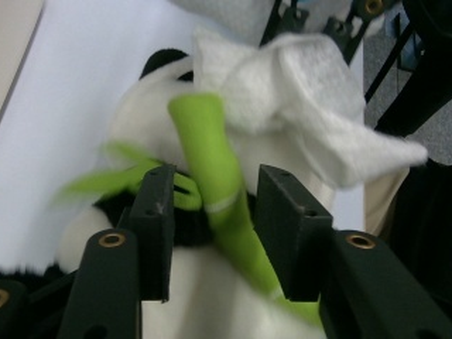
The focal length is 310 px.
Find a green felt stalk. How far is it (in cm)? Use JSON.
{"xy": [197, 110], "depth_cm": 8.7}
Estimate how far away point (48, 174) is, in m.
0.23
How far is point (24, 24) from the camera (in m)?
0.27
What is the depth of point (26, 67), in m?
0.27
